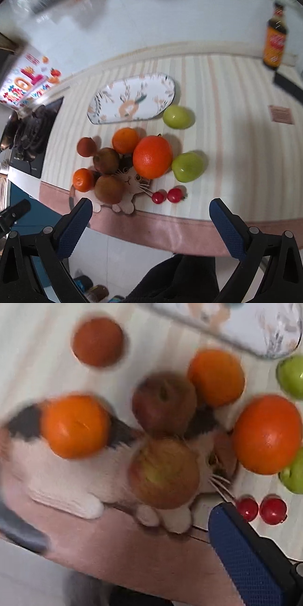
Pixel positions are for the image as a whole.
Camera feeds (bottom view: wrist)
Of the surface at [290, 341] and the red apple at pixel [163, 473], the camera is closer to the red apple at pixel [163, 473].
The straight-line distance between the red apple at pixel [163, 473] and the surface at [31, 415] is 6.0 inches.
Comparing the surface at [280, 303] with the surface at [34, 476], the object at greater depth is the surface at [280, 303].
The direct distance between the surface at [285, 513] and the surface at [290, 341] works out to 8.7 inches.
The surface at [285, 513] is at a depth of 13.4 inches.
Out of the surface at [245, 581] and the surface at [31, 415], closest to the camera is the surface at [245, 581].
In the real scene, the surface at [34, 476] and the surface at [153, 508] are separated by 5.1 inches, point to point.
